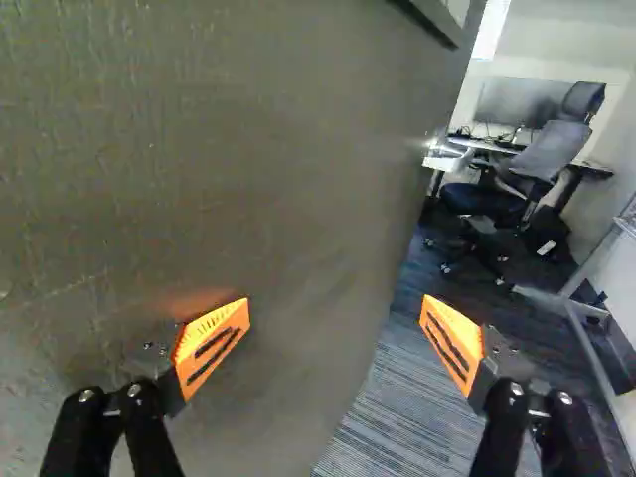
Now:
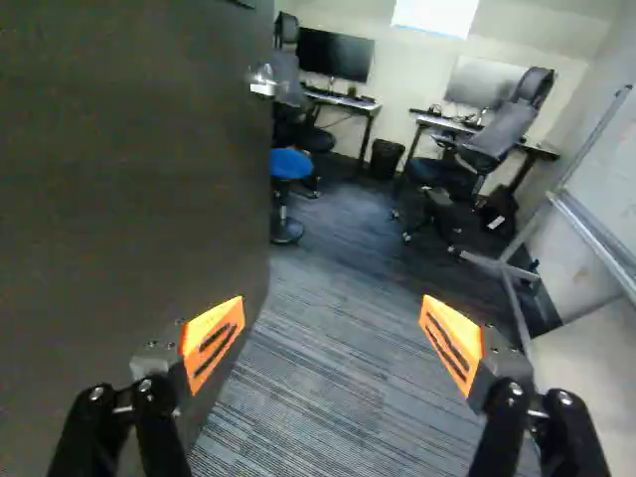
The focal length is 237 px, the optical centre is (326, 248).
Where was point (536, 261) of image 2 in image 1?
[602, 294]
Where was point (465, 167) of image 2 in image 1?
[510, 192]
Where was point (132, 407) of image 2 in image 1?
on the gripper
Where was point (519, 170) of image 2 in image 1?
[564, 190]
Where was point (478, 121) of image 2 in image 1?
[513, 140]
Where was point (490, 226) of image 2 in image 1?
[539, 252]
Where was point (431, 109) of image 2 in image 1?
[460, 131]
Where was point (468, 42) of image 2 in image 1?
[496, 62]
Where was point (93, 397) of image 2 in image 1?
on the gripper
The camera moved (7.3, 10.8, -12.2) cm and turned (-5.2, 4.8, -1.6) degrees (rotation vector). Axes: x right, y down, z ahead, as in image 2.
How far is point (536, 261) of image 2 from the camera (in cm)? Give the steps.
Match in image 1: (602, 294)
Lens distortion: too large to triangulate
Depth ~ 174.8 cm
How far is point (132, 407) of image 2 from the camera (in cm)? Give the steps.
Match in image 1: it moves with the camera, so can't triangulate
Depth ~ 9.6 cm
